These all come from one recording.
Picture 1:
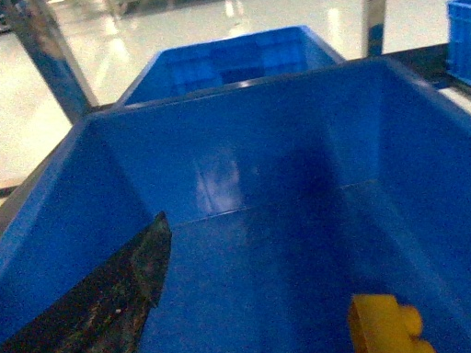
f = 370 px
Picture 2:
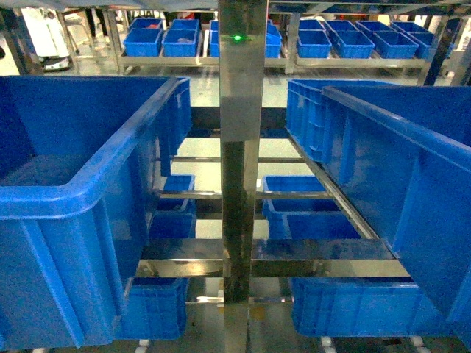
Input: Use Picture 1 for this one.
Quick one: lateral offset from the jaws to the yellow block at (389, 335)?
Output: The left/right displacement of the yellow block at (389, 335) relative to the tool tip is 6.5 cm right.
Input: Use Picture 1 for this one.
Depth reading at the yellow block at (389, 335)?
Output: The distance from the camera to the yellow block at (389, 335) is 27.2 cm.
